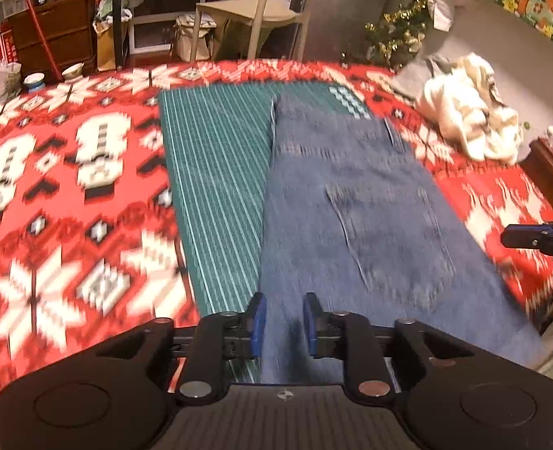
Q1. Pick the nearer of the spot at <259, 14> and the spot at <290, 378>.
(A) the spot at <259, 14>
(B) the spot at <290, 378>
A1. B

Q2. closest to cam between the spot at <348, 281> and the spot at <445, 351>?
(A) the spot at <348, 281>
(B) the spot at <445, 351>
A2. B

Q3. When you look at this photo, can you tell me which of the two, the spot at <119, 36> or the spot at <175, 35>, is positioned farther away from the camera that took it?
(A) the spot at <175, 35>
(B) the spot at <119, 36>
A3. A

Q4. From where this photo was taken, how far away is the spot at <137, 78>?
(A) 8.8 centimeters
(B) 18.5 centimeters
(C) 38.8 centimeters
A4. C

Q5. The spot at <290, 378> is how far from the spot at <348, 281>?
(A) 6.3 centimeters
(B) 4.4 centimeters
(C) 8.9 centimeters
(D) 3.1 centimeters
A5. C

Q6. Estimate the true distance between the spot at <137, 78> and the spot at <445, 351>.
(A) 23.0 centimeters
(B) 48.4 centimeters
A6. B

